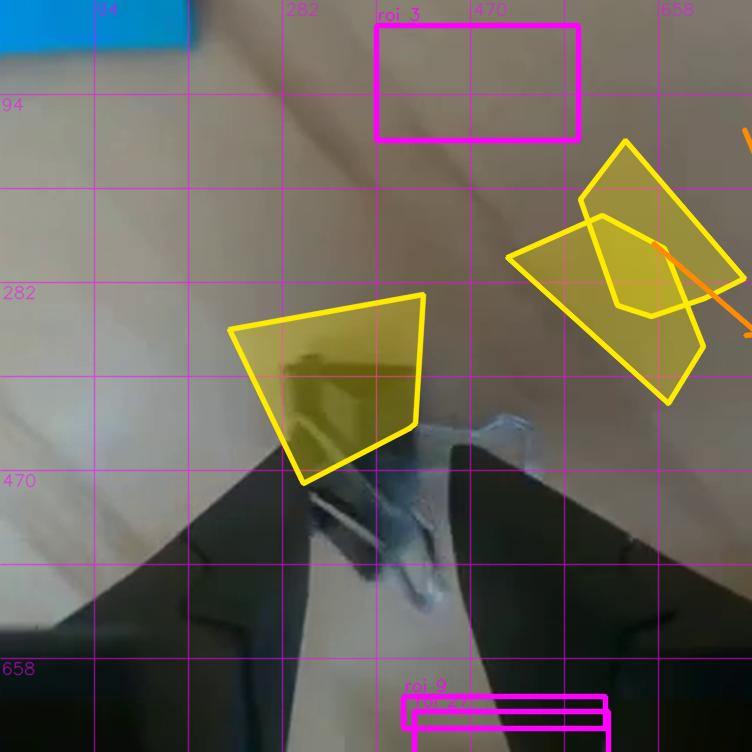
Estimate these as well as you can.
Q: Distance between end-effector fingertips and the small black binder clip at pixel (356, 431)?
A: 9 millimeters
